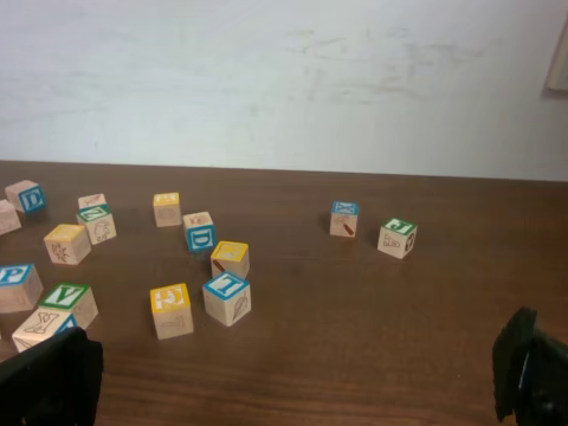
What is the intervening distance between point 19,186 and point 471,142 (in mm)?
655

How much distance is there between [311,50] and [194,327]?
41.4 centimetres

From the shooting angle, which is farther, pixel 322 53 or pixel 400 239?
pixel 322 53

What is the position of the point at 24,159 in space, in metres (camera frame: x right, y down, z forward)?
(-0.456, -0.095, 0.662)

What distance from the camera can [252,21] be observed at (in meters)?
0.536

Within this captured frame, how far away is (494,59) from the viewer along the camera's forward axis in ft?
1.765

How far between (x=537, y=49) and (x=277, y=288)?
48.7cm

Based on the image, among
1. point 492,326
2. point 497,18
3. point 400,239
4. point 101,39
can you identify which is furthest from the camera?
point 101,39

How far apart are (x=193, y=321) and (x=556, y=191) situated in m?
0.569

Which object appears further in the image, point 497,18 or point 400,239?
point 497,18

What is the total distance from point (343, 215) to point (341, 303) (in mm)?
126

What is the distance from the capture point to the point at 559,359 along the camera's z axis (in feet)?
0.243

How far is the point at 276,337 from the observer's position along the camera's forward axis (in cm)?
32.6

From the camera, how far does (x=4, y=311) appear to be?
13.47 inches

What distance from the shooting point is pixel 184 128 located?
61.8cm

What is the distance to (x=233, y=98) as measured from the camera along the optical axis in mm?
589

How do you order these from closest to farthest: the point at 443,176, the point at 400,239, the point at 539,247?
1. the point at 400,239
2. the point at 539,247
3. the point at 443,176

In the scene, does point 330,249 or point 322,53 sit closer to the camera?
point 330,249

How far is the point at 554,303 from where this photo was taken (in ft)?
1.206

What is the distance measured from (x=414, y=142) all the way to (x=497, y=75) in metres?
0.144

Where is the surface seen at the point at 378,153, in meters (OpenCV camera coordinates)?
(0.151, -0.096, 0.619)

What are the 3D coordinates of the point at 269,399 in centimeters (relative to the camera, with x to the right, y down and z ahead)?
(-1.1, 13.4, 27.5)

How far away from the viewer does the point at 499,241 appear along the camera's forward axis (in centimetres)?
45.9
